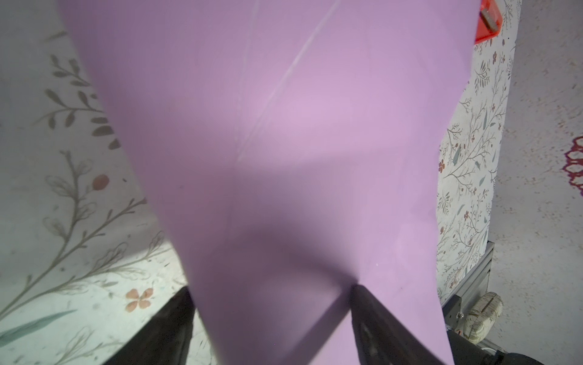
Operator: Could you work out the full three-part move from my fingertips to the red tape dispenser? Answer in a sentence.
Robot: The three-part move needed to put the fingertips on the red tape dispenser is 11.5 centimetres right, 11.1 centimetres up and 6.8 centimetres forward.
